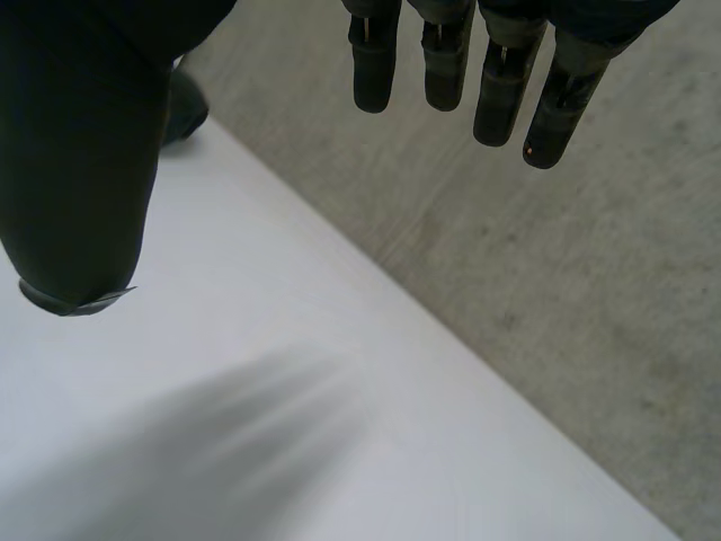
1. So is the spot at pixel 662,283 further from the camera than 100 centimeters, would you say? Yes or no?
No.
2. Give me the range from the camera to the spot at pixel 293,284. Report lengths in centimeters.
46.7
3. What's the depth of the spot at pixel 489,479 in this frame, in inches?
15.3
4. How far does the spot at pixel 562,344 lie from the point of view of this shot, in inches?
24.5
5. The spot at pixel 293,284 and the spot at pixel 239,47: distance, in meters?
0.577
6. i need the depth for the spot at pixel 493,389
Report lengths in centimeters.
59.3
